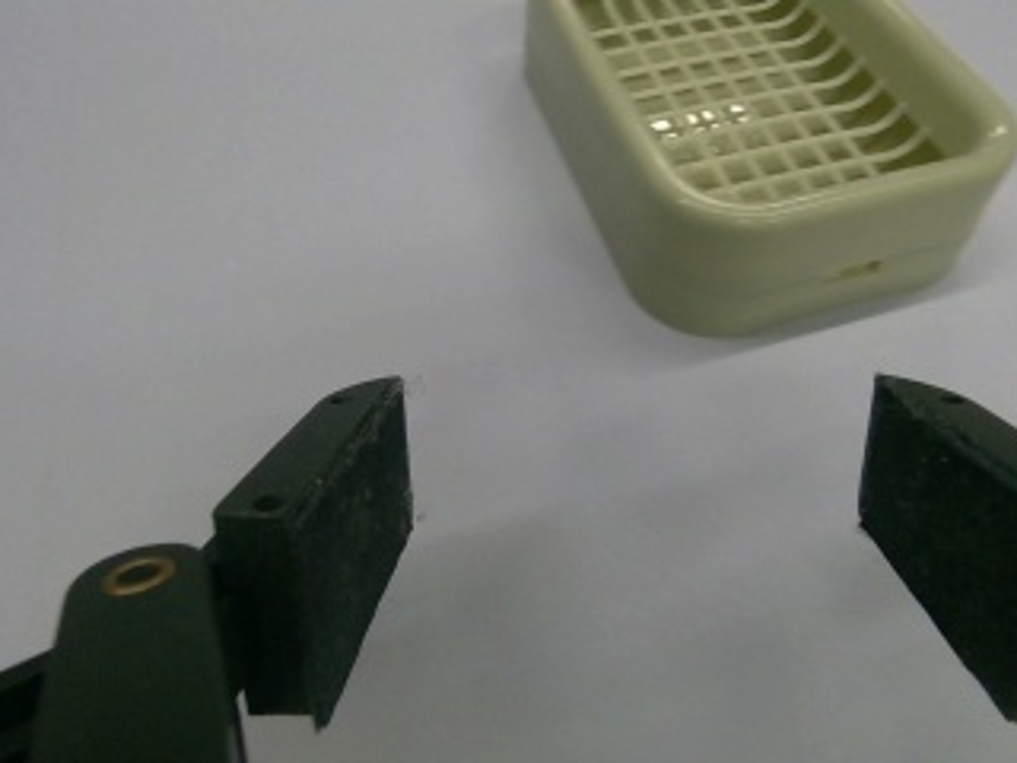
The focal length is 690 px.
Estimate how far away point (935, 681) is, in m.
0.118
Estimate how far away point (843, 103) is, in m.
0.175
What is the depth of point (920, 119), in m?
0.164
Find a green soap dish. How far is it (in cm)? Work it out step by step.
Position in the image: (767, 151)
Edge pixels: (567, 168), (1012, 168)
Size in the image = 1012 - 567 = 445 px
Physical size: about 10.1 cm
Depth = focal length * physical size / size in the image = 690 * 10.1 / 445 = 15.7 cm
